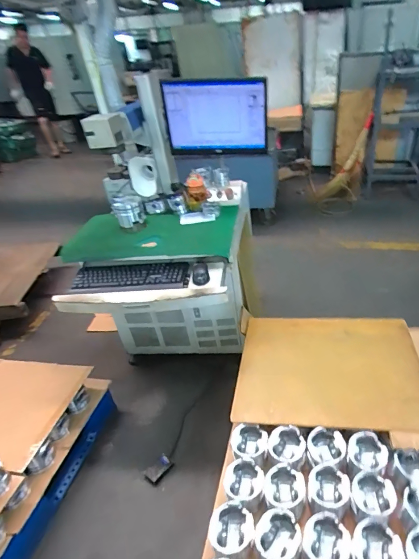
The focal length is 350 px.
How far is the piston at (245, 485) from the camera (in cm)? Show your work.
Edges: (249, 460), (249, 510)
Real size ≈ 14.2 cm
Apparent size = 510 − 460 = 50 px
Distance from the camera = focal length × real size ÷ apparent size = 350 × 14.2 ÷ 50 = 99.4 cm
